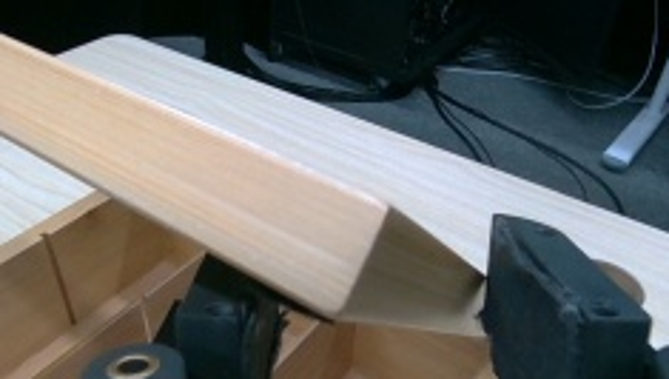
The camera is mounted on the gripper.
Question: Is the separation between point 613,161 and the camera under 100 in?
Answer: Yes

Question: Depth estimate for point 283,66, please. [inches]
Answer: It's roughly 78.0 in from the lens.

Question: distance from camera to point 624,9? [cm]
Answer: About 199.4 cm.

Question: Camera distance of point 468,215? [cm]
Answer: Roughly 45.4 cm.

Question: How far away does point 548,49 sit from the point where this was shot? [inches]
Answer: Its depth is about 81.6 in.

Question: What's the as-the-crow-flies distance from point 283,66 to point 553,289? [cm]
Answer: 195.6 cm

